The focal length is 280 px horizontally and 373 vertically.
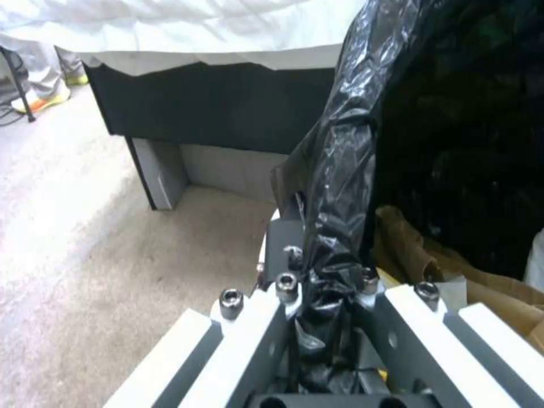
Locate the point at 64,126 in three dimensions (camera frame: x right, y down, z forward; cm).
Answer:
(-94.3, -27.7, 128.0)

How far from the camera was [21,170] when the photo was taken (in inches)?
41.21

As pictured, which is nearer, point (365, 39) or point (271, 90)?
point (365, 39)

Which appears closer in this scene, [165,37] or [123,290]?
[165,37]

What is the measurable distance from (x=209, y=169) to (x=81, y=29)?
1.262 ft

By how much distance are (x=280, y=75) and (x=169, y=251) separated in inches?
16.24

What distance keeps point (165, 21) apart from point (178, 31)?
0.75 inches

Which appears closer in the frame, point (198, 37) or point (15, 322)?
point (198, 37)

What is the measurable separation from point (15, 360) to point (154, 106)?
44.1 cm

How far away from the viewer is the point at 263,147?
0.494m

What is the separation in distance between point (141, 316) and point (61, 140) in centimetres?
98.2

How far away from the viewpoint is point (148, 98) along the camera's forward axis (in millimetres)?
553

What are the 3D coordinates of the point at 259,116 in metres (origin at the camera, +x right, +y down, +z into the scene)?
(-0.016, -0.113, 0.464)

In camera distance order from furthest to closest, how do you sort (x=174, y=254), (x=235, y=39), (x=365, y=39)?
(x=174, y=254) > (x=235, y=39) > (x=365, y=39)

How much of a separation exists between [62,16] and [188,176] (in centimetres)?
43.3

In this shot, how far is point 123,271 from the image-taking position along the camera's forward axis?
63.1cm

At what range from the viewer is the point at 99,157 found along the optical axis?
1028 millimetres

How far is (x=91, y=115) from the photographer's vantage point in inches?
52.49

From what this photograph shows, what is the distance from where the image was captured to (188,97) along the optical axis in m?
0.507

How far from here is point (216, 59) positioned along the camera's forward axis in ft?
1.332

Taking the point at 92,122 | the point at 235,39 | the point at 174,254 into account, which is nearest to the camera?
the point at 235,39

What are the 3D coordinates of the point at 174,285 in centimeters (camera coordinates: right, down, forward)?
(-19.8, 12.4, 58.1)

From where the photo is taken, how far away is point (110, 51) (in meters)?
0.420
